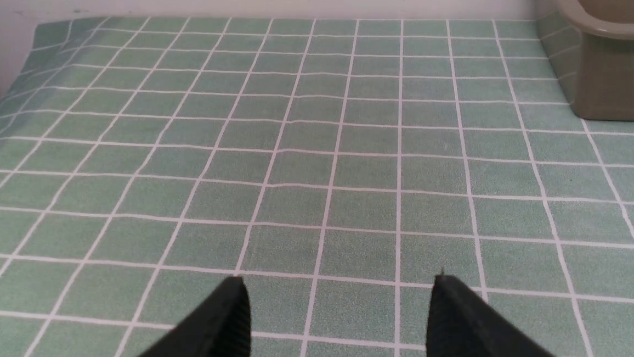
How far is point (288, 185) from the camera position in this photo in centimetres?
34.6

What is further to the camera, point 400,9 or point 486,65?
point 400,9

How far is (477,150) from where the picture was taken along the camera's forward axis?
36.7 centimetres

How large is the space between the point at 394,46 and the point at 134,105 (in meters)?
0.251

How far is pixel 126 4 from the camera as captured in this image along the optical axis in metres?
0.578

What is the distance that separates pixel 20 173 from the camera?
1.207 feet

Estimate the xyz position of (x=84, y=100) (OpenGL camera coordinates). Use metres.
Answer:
(-0.202, 0.068, -0.438)

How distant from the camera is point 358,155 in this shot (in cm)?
36.8

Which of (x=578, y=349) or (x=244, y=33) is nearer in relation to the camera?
(x=578, y=349)

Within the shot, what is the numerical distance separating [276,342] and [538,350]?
0.191 m

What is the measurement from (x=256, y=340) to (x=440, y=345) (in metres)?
0.170

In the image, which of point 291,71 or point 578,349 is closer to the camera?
point 578,349

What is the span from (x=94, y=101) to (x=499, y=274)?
35.7 cm

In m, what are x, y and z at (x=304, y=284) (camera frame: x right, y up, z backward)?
(-0.007, -0.061, -0.282)

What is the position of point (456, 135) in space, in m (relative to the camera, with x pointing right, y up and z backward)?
(0.108, 0.033, -0.382)

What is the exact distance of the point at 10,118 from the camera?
42.2cm

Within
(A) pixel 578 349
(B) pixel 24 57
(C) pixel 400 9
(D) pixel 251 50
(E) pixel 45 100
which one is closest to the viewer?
(A) pixel 578 349

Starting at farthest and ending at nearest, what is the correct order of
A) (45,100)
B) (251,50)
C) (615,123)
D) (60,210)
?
(251,50), (45,100), (615,123), (60,210)

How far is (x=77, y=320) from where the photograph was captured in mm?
271

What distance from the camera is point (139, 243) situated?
311 millimetres

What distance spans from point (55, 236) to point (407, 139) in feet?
0.828

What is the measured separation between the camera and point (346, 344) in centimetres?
25.3

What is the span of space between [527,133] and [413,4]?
236 mm
